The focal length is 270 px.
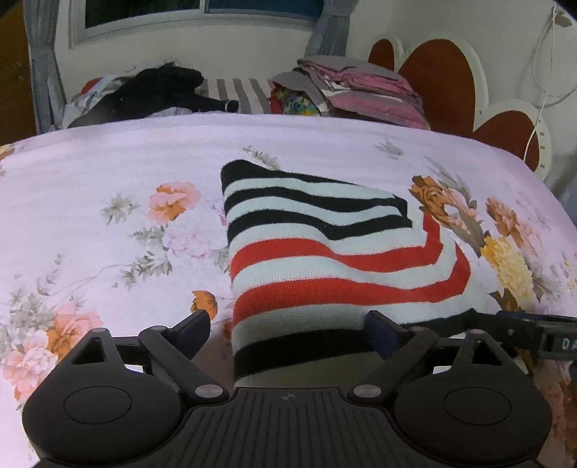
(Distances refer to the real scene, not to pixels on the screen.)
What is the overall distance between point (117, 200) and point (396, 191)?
1.194 feet

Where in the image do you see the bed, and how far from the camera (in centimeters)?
[90, 172], 28.7 centimeters

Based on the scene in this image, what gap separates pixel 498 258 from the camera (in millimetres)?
307

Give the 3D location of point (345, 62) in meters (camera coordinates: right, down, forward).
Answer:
(0.233, -0.757, 0.895)

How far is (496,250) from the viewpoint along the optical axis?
0.32 meters

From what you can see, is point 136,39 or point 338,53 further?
point 338,53

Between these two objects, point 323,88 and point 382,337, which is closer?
point 382,337

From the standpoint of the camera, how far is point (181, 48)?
3.925ft

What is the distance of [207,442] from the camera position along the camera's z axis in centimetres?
4.2

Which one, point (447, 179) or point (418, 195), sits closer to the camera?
point (418, 195)

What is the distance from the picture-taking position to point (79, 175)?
0.925 ft

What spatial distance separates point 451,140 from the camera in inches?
20.63

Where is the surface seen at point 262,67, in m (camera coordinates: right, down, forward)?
(-0.163, -1.150, 1.439)

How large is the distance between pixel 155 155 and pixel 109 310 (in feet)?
0.76

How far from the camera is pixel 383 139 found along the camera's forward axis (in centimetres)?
45.8

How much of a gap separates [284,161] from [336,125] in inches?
6.81

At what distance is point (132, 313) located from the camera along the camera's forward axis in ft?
0.62

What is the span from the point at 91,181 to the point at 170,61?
121.4 centimetres
